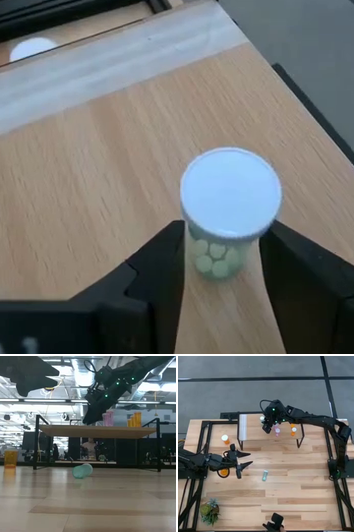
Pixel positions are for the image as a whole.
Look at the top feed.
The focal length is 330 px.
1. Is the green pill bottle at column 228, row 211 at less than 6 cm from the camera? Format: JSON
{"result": false}
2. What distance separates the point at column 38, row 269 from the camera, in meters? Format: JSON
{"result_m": 0.138}
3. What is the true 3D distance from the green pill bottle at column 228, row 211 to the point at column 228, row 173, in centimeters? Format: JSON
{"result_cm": 1.0}
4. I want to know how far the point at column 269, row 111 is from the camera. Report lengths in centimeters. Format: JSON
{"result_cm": 17.1}
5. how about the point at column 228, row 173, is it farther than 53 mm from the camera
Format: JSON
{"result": true}
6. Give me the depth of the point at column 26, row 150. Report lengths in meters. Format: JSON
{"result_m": 0.166}
